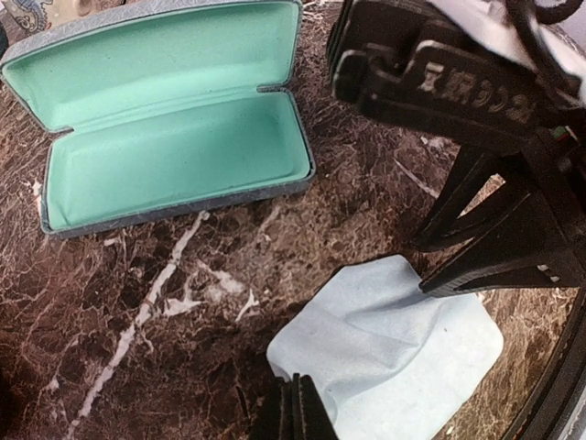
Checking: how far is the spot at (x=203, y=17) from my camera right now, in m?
About 0.129 m
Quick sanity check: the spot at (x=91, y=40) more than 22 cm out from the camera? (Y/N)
N
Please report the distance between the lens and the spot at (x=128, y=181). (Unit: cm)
About 17.1 cm
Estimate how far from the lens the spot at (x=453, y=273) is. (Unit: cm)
About 12.0 cm
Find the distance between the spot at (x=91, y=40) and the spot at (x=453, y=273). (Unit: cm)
About 20.1 cm
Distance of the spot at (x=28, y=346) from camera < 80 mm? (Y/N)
N
